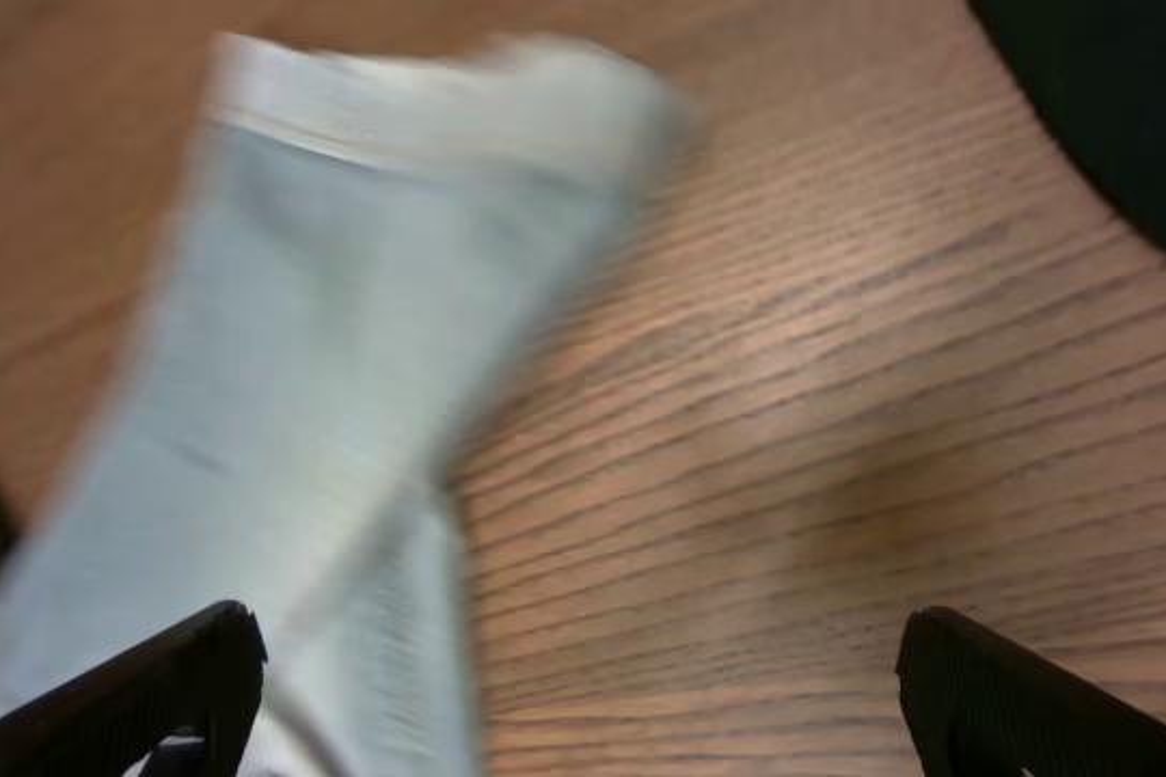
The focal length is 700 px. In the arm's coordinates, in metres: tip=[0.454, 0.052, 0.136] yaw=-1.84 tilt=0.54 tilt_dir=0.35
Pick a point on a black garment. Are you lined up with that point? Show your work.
Black garment: pixel (1143, 72)
Spot straight below the gripper: (723, 492)
Offset right in the picture ≈ 0.112 m
Offset up in the picture ≈ 0.120 m
Picture right, in the arm's axes = (cos(yaw), sin(yaw)) = (cos(-1.84), sin(-1.84)) = (-0.266, -0.964)
Picture up, in the arm's axes = (-sin(yaw), cos(yaw)) = (0.964, -0.266)
Move = offset right × picture right + offset up × picture up = 0.112 × (-0.266, -0.964) + 0.120 × (0.964, -0.266) = (0.086, -0.140) m
New position = tip + move = (0.454, 0.052) + (0.086, -0.140) = (0.540, -0.088) m
Distance to move = √(0.086² + (-0.140)²) = 0.164 m
Lined up (within 0.02 m)? 0.164 ≥ 0.02, so no
